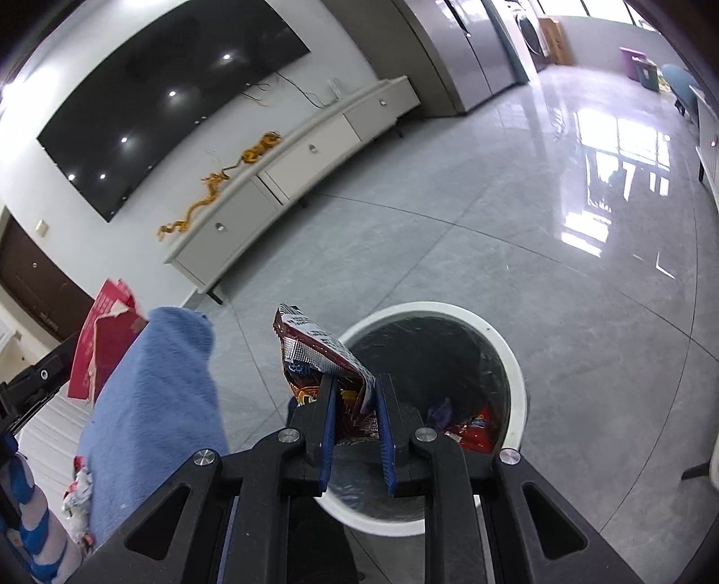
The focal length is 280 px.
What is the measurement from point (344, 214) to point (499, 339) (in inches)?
43.87

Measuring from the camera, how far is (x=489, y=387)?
0.26 meters

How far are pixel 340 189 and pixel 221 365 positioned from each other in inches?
43.14

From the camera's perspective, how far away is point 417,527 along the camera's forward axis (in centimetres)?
16.9

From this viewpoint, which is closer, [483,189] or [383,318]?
[383,318]

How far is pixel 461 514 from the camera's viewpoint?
0.05 metres

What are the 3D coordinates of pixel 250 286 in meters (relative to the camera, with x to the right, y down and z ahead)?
(-0.519, -0.131, 1.304)

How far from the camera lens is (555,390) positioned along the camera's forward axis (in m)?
0.42

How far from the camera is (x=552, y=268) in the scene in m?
0.56

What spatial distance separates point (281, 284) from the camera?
115.2 cm

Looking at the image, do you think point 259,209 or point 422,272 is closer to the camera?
point 422,272

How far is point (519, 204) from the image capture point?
0.73 metres

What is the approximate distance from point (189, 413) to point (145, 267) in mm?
1509

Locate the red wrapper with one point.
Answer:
[103,341]

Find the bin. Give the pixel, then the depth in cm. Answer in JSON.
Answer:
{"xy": [517, 373], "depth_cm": 20.9}

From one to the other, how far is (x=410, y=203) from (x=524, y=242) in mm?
511

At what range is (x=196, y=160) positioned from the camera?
1194 mm

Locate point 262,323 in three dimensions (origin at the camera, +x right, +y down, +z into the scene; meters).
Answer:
(-0.372, 0.044, 1.063)

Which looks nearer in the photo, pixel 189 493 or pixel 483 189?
pixel 189 493
